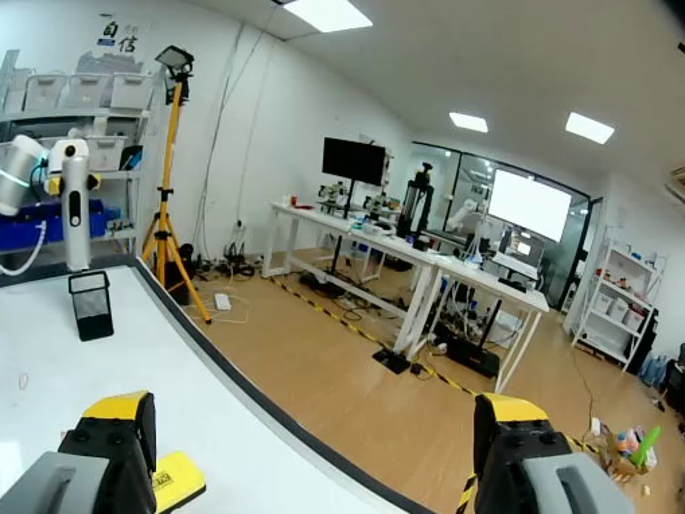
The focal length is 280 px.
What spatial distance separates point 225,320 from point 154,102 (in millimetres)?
1915

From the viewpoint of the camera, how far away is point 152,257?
2040mm

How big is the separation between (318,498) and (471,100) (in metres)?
4.33

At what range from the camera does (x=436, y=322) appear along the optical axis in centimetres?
238.3

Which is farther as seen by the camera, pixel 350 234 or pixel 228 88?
pixel 228 88

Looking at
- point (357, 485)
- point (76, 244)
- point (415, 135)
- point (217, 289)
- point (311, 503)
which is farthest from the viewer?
point (415, 135)

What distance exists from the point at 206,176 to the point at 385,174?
169.6 cm

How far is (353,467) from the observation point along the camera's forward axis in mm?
284

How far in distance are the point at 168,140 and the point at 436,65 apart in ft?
9.59

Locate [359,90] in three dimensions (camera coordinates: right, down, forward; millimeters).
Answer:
(326, -2589, 3882)

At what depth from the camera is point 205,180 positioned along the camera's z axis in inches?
95.82

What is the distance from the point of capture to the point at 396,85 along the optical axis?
11.656 ft

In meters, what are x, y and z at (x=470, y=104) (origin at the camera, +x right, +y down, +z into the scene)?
(1.903, -2.233, 3.411)

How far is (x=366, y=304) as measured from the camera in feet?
8.79

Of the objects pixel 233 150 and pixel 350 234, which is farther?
pixel 233 150

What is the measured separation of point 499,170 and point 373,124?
3.09m

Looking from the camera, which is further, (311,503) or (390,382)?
(390,382)

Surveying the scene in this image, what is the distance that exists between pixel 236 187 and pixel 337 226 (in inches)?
52.81

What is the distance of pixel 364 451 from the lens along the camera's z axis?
3.565 feet

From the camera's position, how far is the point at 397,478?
95.8 cm

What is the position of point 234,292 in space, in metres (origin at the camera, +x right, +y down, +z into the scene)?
(-0.913, 0.298, 2.278)

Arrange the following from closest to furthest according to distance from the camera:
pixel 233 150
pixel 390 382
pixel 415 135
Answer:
pixel 390 382 → pixel 233 150 → pixel 415 135

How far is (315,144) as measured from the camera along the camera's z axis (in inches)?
137.70
